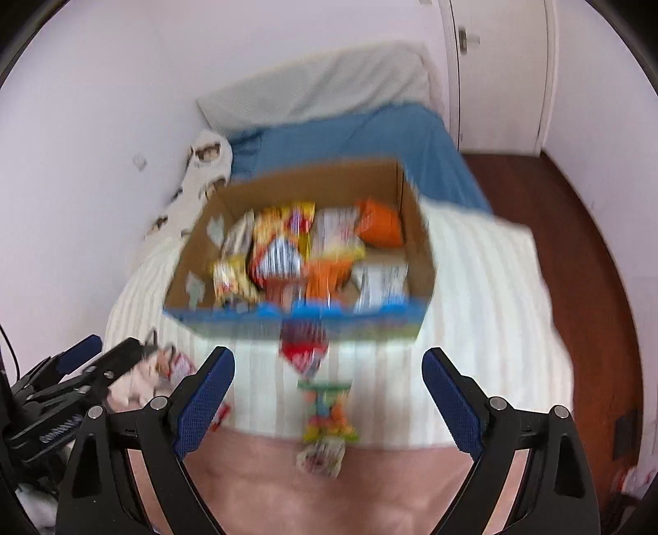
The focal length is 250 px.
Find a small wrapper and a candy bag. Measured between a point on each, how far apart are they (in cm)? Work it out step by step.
Small wrapper: at (380, 283), depth ≈ 34.9 cm
Candy bag: at (378, 227), depth ≈ 37.7 cm
Gap in the image plane ≈ 8.6 cm
Depth gap = 37.7 − 34.9 = 2.8 cm
Straight-line distance = √(gap in the image plane² + depth gap²) = √(8.6² + 2.8²) = 9.0 cm
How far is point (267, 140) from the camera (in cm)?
151.9
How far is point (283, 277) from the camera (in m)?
0.385
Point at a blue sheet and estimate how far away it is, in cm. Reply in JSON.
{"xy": [444, 175], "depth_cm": 88.2}
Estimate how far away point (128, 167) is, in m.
1.044
